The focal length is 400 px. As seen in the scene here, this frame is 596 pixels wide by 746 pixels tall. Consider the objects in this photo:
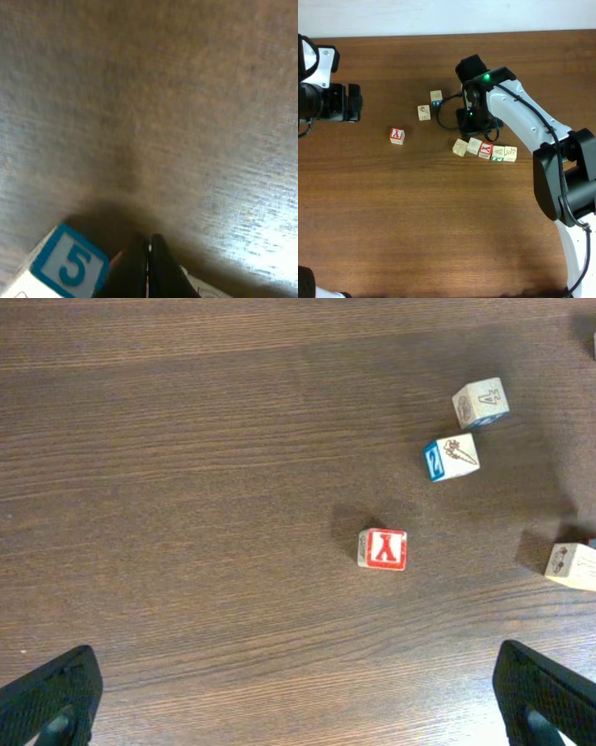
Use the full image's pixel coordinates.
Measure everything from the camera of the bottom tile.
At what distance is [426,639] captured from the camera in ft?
1.109

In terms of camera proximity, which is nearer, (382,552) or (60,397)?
(382,552)

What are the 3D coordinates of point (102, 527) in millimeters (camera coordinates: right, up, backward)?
(-160, -5, -329)

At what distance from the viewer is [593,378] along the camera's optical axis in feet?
1.221

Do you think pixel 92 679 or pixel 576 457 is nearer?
pixel 92 679

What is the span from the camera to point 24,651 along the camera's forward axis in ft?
1.035

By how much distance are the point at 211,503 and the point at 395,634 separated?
0.618 feet

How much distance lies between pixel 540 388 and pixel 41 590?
467 millimetres

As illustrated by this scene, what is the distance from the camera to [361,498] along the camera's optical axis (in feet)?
1.135

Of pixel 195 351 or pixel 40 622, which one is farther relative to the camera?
pixel 195 351

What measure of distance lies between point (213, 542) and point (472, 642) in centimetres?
23.5

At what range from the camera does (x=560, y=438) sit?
0.364m

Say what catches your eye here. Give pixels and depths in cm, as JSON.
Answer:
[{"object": "blue-sided cube", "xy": [451, 457], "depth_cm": 32.3}]

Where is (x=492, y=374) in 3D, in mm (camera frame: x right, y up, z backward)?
(178, 135, -366)

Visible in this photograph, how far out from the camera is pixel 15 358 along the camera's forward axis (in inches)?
13.32

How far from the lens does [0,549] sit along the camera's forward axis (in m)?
0.322

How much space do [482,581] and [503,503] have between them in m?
0.072

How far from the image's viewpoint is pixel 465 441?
32.4cm
